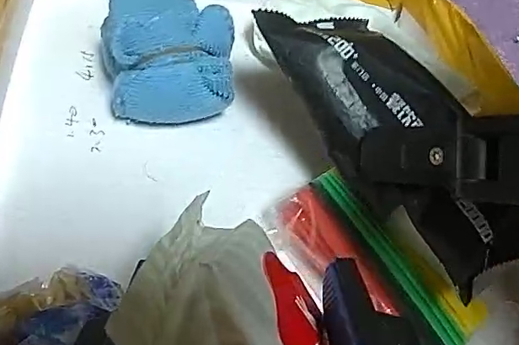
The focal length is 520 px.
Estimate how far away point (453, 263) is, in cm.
15.2
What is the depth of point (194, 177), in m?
0.196
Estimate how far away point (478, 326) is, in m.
0.174
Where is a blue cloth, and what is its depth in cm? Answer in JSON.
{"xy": [165, 50], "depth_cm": 19.3}
